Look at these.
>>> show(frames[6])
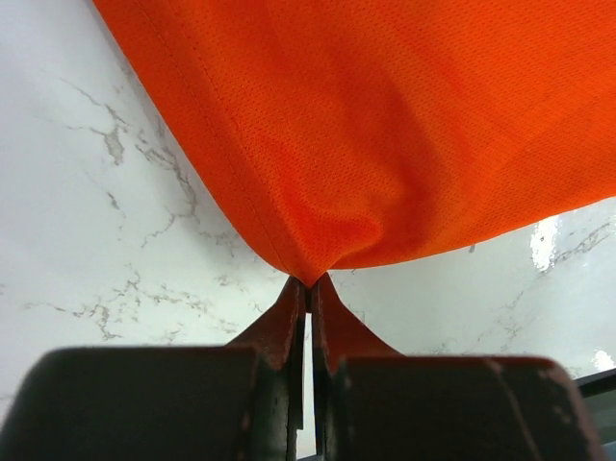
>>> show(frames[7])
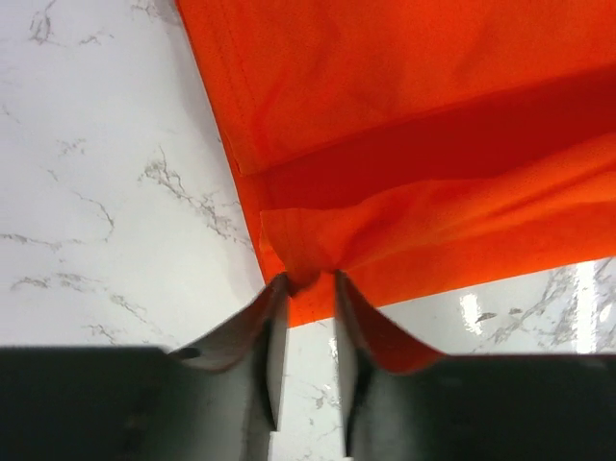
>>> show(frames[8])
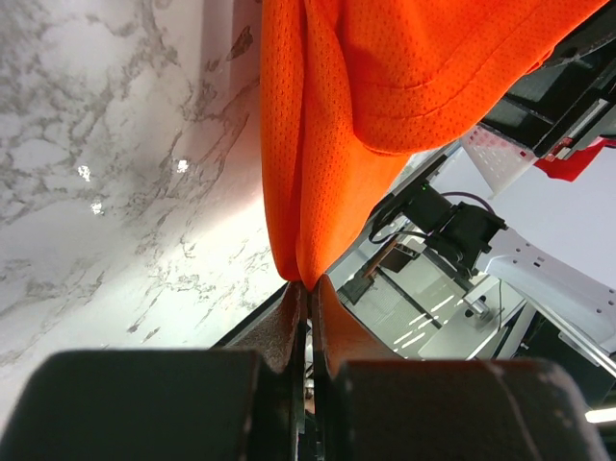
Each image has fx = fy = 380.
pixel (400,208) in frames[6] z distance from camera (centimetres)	14.4
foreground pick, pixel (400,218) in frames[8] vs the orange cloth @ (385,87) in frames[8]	orange cloth @ (385,87) in frames[8]
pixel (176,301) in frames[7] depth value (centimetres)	22.4
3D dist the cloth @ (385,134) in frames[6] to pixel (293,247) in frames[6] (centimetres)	5.2
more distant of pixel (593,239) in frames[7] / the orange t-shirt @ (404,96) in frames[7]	pixel (593,239) in frames[7]
